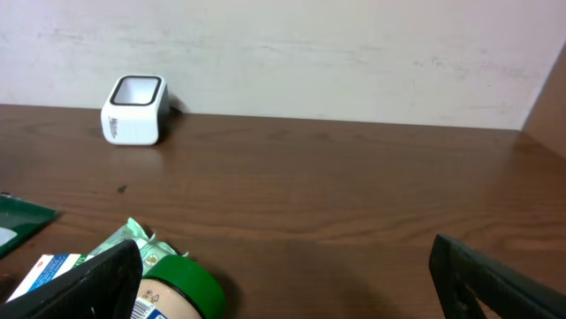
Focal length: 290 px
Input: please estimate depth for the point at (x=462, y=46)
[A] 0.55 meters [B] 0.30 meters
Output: A
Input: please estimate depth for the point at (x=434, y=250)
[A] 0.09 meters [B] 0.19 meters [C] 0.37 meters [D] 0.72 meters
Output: A
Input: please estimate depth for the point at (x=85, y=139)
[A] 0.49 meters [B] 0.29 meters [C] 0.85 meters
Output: A
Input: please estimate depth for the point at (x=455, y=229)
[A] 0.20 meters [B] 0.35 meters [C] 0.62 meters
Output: B
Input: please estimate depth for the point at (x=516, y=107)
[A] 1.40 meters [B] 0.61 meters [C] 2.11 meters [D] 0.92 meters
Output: B
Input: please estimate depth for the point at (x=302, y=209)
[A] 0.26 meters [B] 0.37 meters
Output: B
